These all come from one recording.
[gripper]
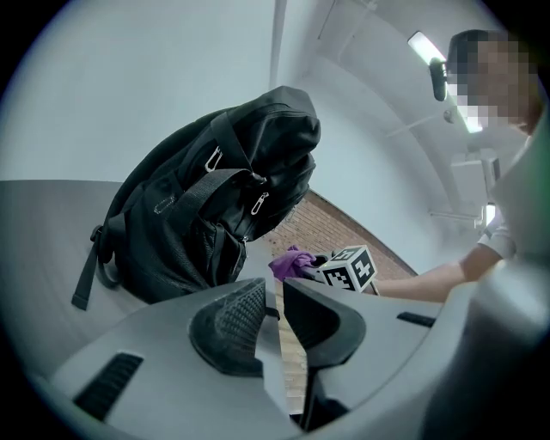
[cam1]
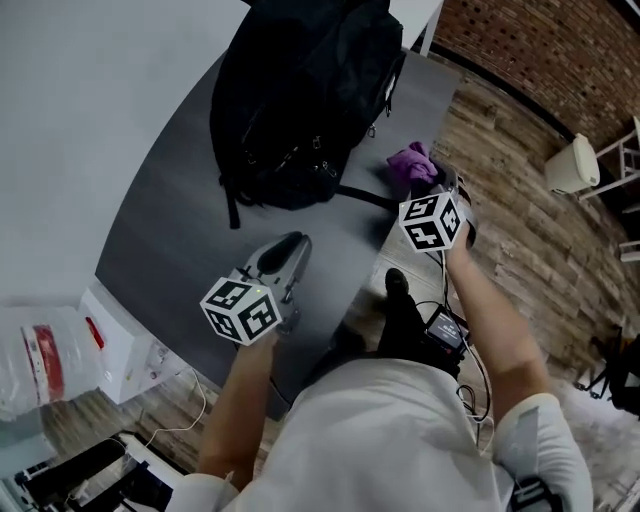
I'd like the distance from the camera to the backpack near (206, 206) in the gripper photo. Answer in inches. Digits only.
6
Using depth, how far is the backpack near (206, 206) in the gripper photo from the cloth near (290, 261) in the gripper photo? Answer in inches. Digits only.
10
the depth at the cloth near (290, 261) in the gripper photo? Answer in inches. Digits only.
13
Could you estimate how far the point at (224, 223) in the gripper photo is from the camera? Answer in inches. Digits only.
8
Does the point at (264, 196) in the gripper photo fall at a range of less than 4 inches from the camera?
No
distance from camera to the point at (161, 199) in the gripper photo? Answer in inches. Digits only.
5
